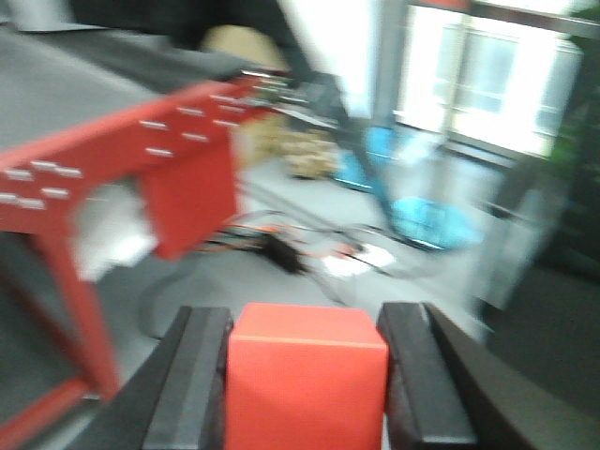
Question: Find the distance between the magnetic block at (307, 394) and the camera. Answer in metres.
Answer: 0.098 m

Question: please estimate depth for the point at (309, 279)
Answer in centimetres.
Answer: 129.6 cm

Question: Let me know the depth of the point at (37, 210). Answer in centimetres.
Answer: 72.2 cm

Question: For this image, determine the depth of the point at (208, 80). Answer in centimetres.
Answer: 91.9 cm

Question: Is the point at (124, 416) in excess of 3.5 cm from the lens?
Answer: Yes

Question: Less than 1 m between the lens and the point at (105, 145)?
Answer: Yes

